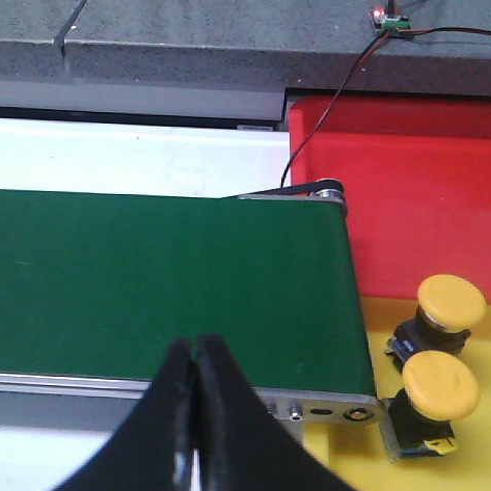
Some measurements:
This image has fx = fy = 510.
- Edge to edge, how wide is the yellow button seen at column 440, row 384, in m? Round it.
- 0.04 meters
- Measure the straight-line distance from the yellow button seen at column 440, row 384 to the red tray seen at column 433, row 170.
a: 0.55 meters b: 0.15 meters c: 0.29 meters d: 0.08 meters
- c
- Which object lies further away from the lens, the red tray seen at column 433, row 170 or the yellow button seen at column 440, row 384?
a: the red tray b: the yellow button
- a
